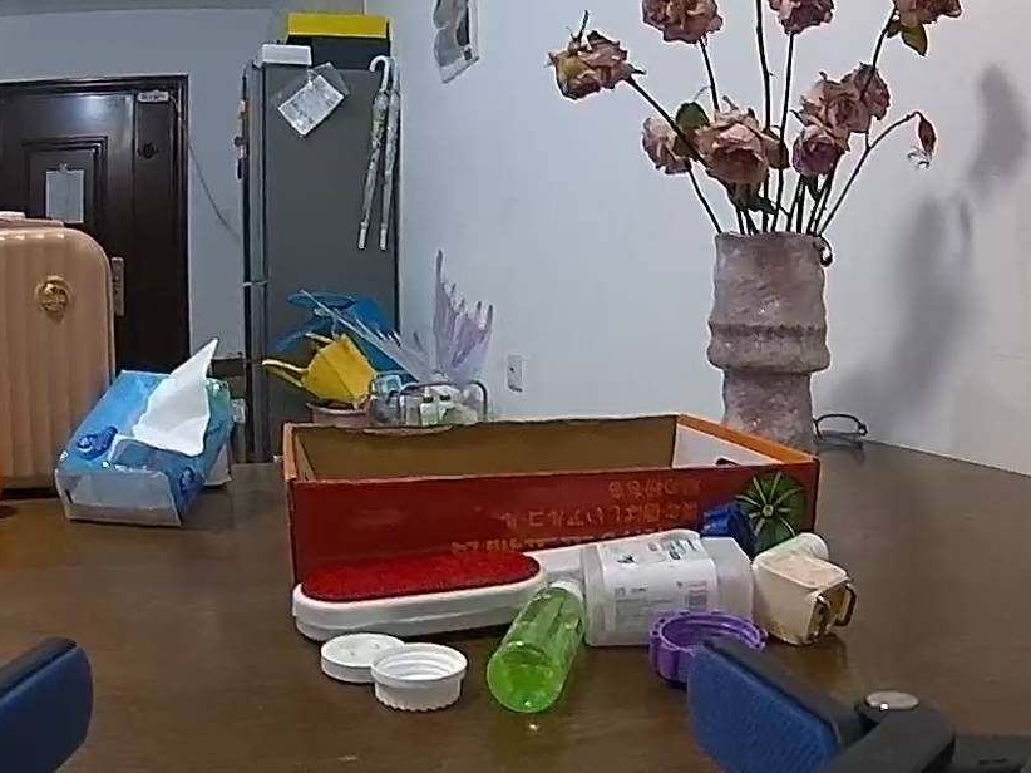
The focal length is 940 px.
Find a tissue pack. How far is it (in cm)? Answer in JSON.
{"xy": [148, 452], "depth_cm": 67.4}
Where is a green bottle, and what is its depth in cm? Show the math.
Location: (537, 649)
Edge pixels: (508, 627), (574, 671)
Size in pixels = √((574 − 508)² + (671 − 627)²) = 79 px
Real size ≈ 3.4 cm
Distance from the camera = focal length × real size / size in pixels = 940 × 3.4 / 79 = 40.5 cm
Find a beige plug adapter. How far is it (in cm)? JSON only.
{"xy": [807, 590], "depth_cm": 42.5}
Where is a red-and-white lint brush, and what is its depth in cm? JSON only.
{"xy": [424, 592], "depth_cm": 46.1}
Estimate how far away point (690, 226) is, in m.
1.503
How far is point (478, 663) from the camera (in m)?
0.433
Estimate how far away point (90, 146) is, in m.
4.819
